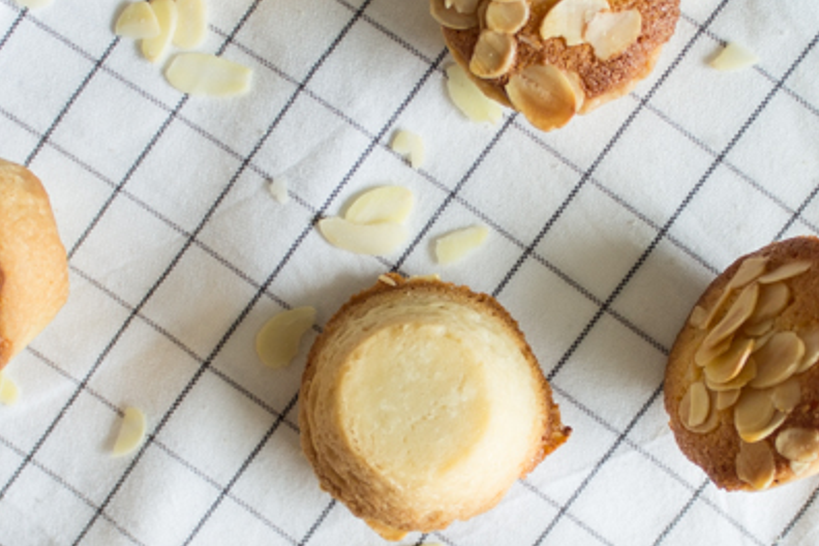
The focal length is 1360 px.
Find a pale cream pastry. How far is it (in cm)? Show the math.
Location: (422, 406)
Edges: (300, 410), (555, 402)
Span in the image = √((555 − 300)² + (410 − 402)²) = 255 px
Actual span ≈ 5.9 cm
Distance = focal length × actual span / span in the image = 1360 × 5.9 / 255 = 31.5 cm
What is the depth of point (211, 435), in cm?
34.0
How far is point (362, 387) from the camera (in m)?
0.311
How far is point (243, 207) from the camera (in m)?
0.338
